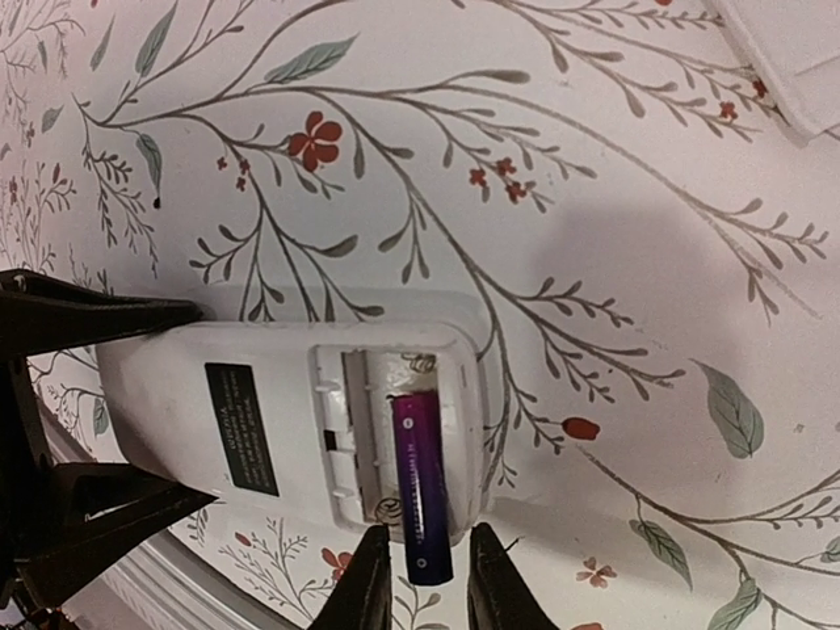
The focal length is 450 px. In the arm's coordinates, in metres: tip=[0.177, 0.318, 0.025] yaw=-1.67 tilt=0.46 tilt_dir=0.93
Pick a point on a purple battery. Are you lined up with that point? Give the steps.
Purple battery: pixel (415, 412)
Where the gripper would land: (454, 500)
Offset right in the image ≈ -0.004 m
Offset up in the image ≈ 0.031 m
Image right, in the arm's axes = (cos(yaw), sin(yaw)) = (cos(-1.67), sin(-1.67)) = (-0.099, -0.995)
Image up, in the arm's axes = (-sin(yaw), cos(yaw)) = (0.995, -0.099)
Move = offset right × image right + offset up × image up = -0.004 × (-0.099, -0.995) + 0.031 × (0.995, -0.099) = (0.031, 0.001) m
Goal = tip + move = (0.177, 0.318) + (0.031, 0.001) = (0.208, 0.319) m
Length of the move = √(0.031² + 0.001²) = 0.031 m
Lined up (within 0.02 m)? 0.031 ≥ 0.02, so no
